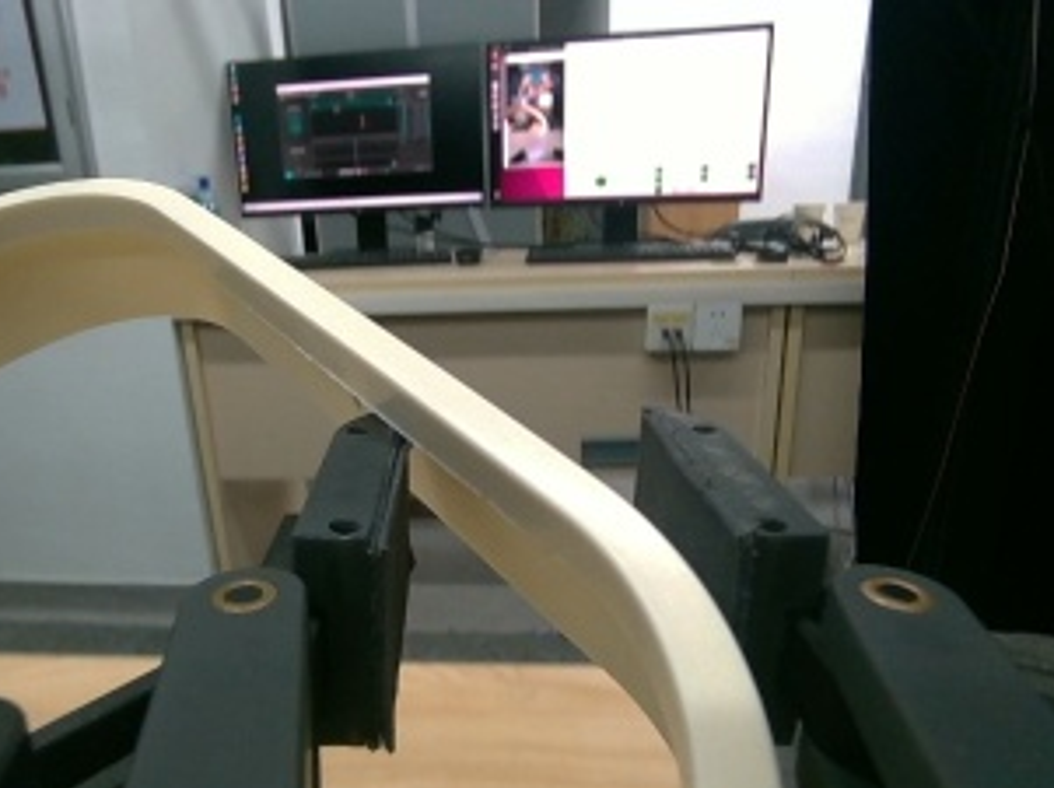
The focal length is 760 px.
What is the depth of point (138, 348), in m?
1.523
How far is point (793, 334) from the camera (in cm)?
138.2
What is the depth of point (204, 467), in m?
1.605
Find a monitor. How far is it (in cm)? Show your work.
Pixel: (355, 124)
Opposite edges: (237, 158), (481, 141)
Apparent size = √((481 − 237)² + (158 − 141)²) = 245 px
Actual size ≈ 58.2 cm
Depth = focal length × actual size ÷ apparent size = 760 × 58.2 ÷ 245 = 180.5 cm
